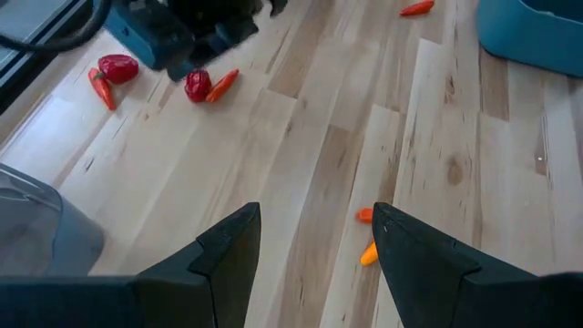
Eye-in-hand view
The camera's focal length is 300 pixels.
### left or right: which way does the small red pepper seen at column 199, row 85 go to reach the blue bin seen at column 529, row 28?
right

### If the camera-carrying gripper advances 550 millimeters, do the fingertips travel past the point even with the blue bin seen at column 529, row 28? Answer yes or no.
Yes.

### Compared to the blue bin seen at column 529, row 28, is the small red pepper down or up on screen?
down

